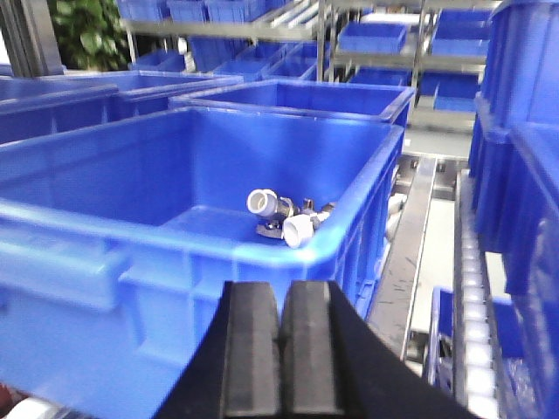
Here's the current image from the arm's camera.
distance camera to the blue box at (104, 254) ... 238 millimeters.
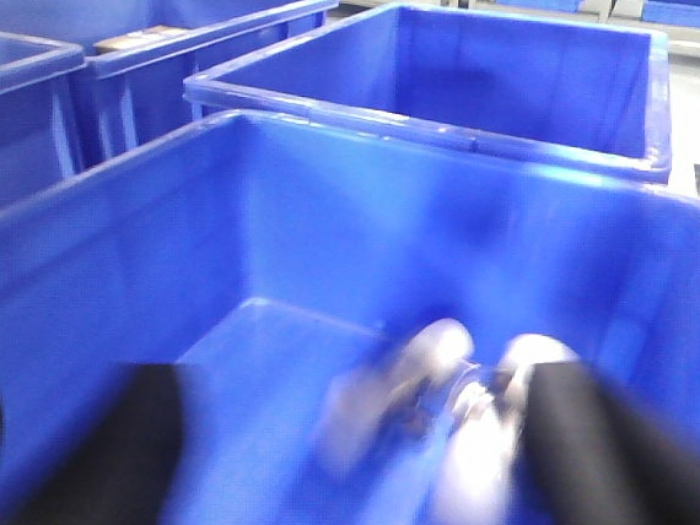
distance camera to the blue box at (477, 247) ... 415 millimeters.
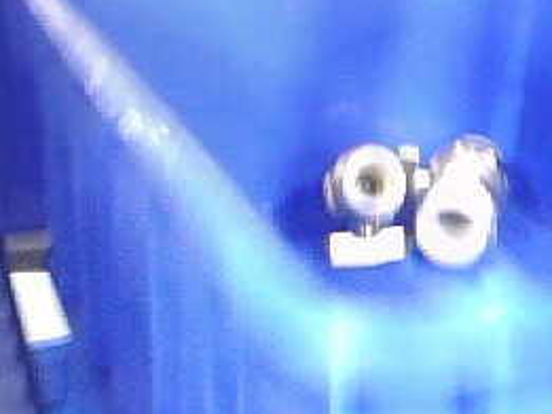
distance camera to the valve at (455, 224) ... 554 millimeters.
